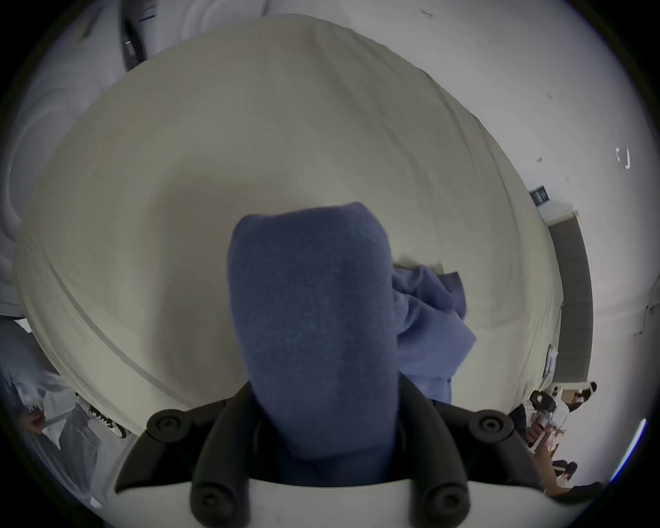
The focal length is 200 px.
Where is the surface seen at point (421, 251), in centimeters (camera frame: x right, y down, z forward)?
(9.6, -1.4, 19.1)

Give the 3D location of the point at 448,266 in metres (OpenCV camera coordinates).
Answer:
(0.141, 0.002, 0.206)

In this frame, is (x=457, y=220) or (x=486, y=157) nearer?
(x=457, y=220)

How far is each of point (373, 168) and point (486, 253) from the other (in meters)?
0.24

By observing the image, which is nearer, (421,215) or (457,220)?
(421,215)

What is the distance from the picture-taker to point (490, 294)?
242 mm

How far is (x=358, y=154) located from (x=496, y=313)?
0.33 meters

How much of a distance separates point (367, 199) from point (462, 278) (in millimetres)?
161

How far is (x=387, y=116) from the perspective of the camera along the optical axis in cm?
22.2

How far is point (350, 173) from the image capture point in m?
0.18

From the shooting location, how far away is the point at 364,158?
0.19 meters

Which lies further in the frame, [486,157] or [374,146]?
[486,157]

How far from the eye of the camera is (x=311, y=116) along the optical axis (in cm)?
17.4

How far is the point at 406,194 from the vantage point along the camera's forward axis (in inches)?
7.78

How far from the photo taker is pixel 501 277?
10.54 inches

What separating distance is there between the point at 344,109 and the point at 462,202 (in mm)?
216

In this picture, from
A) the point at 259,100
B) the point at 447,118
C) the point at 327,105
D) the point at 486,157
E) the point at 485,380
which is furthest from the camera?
the point at 486,157

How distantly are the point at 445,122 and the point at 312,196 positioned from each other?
16.10 inches

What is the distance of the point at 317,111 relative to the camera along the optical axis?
176 millimetres

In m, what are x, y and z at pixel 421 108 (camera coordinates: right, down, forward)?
(0.182, -0.310, 0.279)

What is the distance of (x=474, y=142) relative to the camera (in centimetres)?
36.7

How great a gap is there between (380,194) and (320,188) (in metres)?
0.06

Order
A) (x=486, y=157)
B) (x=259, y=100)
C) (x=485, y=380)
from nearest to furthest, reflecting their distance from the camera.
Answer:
1. (x=259, y=100)
2. (x=485, y=380)
3. (x=486, y=157)
